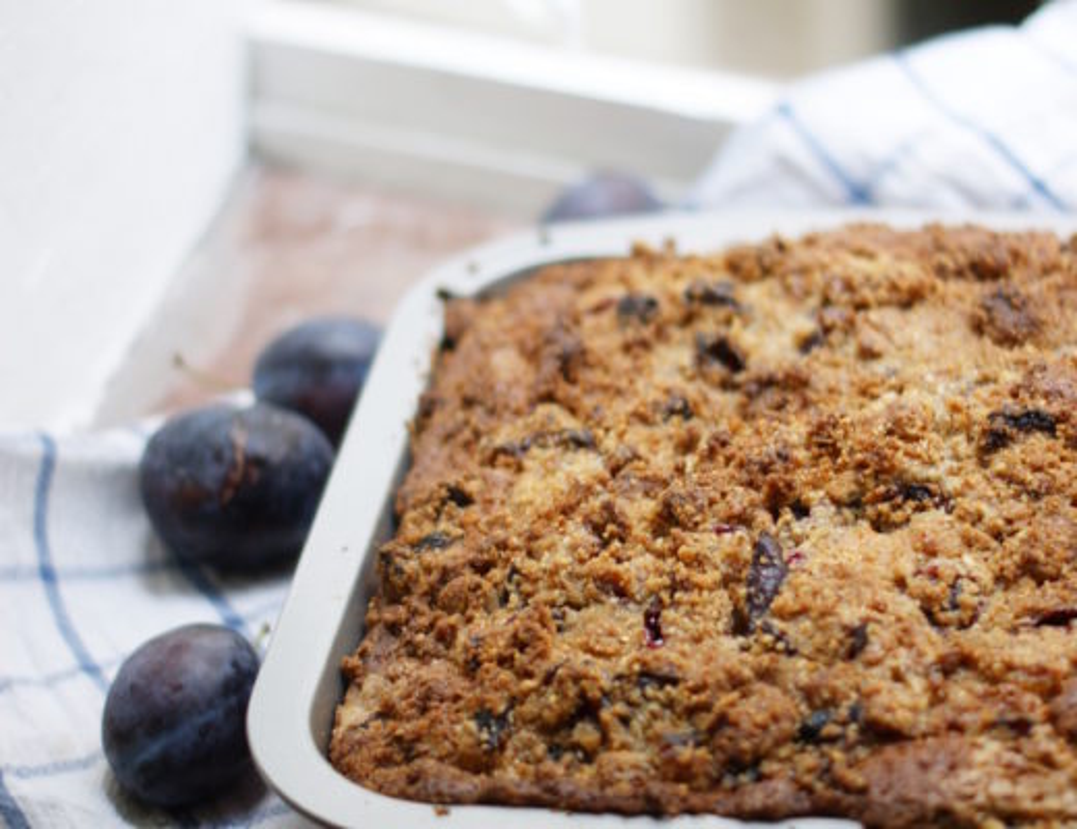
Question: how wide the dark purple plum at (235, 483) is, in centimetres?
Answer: 4.0

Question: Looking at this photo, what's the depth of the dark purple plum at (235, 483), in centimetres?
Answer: 48.9

